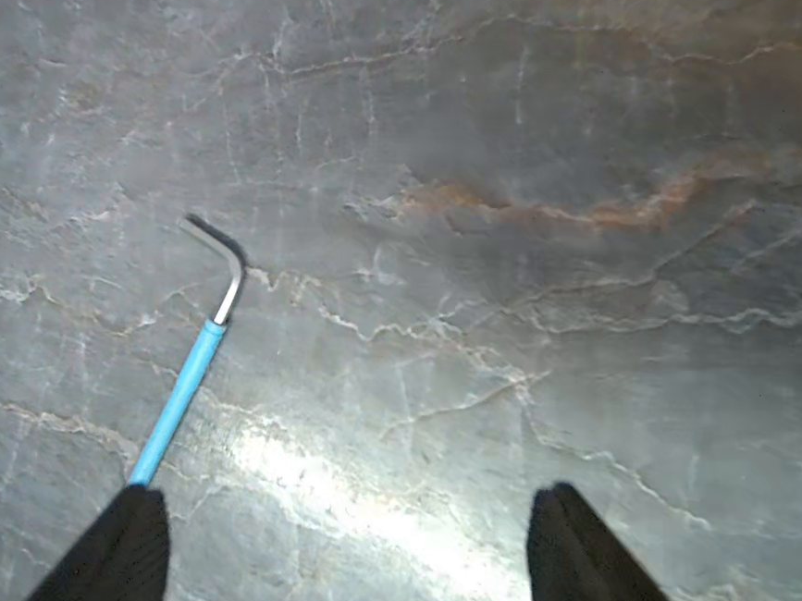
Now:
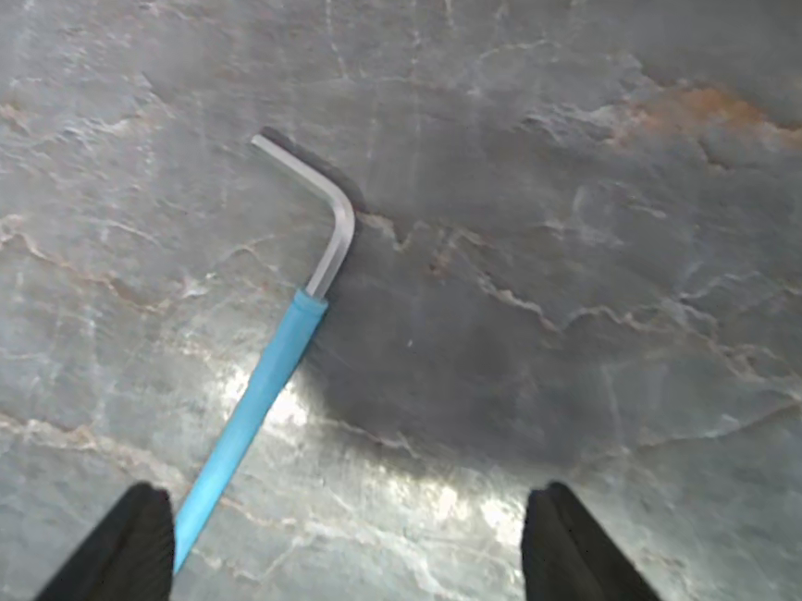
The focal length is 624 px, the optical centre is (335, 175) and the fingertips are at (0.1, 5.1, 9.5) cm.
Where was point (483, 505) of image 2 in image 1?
[326, 460]
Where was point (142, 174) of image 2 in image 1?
[116, 246]
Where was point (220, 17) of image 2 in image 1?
[164, 146]
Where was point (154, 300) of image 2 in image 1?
[122, 328]
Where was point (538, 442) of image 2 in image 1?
[358, 416]
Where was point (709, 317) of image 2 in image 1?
[457, 329]
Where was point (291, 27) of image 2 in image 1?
[206, 151]
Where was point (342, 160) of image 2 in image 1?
[236, 234]
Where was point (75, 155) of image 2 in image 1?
[75, 235]
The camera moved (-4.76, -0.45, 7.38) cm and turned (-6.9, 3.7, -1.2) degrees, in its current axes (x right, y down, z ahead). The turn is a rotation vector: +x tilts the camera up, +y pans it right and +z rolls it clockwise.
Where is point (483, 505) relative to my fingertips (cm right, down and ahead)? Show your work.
Match in image 1: (326, 460)
Lens distortion: small
Without the rotation = (326, 460) rotated by (6.9, -3.7, 1.2) degrees = (282, 374)
Parallax in x = 282 - 483 = -201 px
Pixels from centre = 282 - 335 = -53 px
Depth = (focal length * move right - pixels from centre * move ahead) / parallax = (624 * (-4.76) - (-53) * 7.38) / (-201) = (-2970.24 - (-391.14)) / (-201) = -2579.1 / (-201) = 12.8 cm
Right of the camera ~ 3.0 cm
Down from the camera ~ 6.3 cm
Offset = (right, down, depth) - fingertips = (3.0, 6.3, 12.8) - (0.1, 5.1, 9.5) = (2.9, 1.2, 3.3) cm
Between the fingers? no
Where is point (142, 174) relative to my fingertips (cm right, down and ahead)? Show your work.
Match in image 1: (116, 246)
Lens distortion: small
Without the rotation = (116, 246) rotated by (6.9, -3.7, 1.2) degrees = (70, 166)
Parallax in x = 70 - 142 = -72 px
Pixels from centre = 70 - 335 = -265 px
Depth = (focal length * move right - pixels from centre * move ahead) / parallax = (624 * (-4.76) - (-265) * 7.38) / (-72) = (-2970.24 - (-1955.7)) / (-72) = -1014.54 / (-72) = 14.1 cm
Right of the camera = (x - centre x) * depth / focal length = (142 - 335) * 14.1 / 624 = -4.4 cm
Down from the camera = (y - centre y) * depth / focal length = (174 - 175) * 14.1 / 624 = 0.0 cm
Offset = (right, down, depth) - fingertips = (-4.4, 0.0, 14.1) - (0.1, 5.1, 9.5) = (-4.5, -5.1, 4.6) cm
Between the fingers? no
